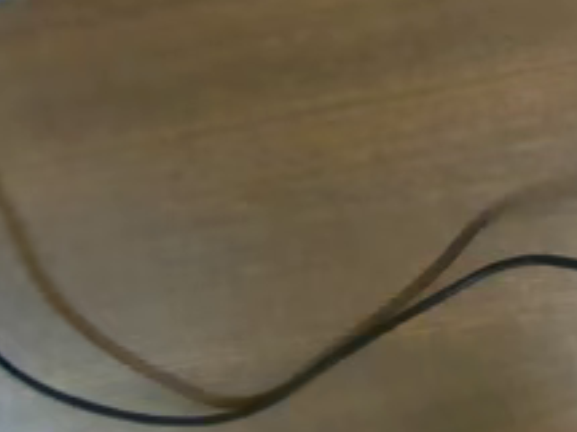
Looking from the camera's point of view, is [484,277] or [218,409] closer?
[484,277]

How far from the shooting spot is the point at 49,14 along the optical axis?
1.328ft

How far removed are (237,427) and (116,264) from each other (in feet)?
0.305

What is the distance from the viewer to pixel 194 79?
0.395m

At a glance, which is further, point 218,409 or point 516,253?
point 218,409

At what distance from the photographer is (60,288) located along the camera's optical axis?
1.410 feet

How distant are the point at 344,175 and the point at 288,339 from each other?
0.263 feet

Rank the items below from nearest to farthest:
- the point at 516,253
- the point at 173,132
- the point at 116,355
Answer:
the point at 516,253 → the point at 173,132 → the point at 116,355

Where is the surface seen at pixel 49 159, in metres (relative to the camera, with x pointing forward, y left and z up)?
(0.418, 0.101, 0.026)

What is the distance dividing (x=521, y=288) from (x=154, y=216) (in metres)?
0.167

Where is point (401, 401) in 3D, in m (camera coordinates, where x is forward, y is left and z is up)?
(0.404, -0.052, -0.085)

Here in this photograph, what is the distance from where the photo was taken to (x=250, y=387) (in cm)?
41.9

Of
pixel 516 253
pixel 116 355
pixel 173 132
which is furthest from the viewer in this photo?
pixel 116 355

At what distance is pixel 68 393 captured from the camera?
0.440 m

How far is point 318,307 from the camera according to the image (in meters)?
0.404

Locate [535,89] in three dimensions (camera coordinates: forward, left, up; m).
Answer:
(0.361, -0.105, 0.054)

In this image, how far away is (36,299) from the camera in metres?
0.433

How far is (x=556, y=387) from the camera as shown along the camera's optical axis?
0.386 metres

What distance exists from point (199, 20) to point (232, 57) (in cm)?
2.1

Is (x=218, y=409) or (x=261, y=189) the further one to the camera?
(x=218, y=409)

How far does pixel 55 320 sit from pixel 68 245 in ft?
0.119

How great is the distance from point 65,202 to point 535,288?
21.3cm

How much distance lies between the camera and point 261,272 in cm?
40.7
